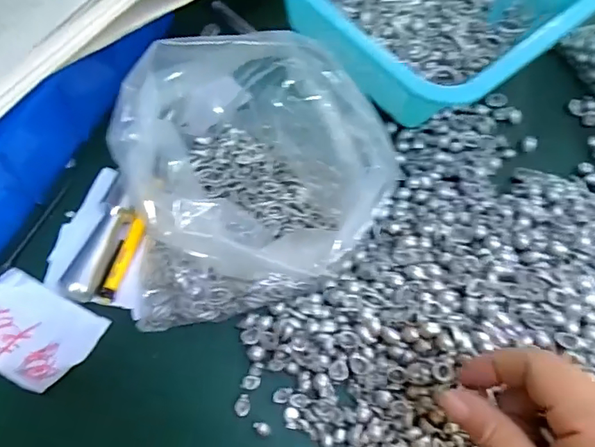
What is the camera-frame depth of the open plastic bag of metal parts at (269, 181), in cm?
30.5
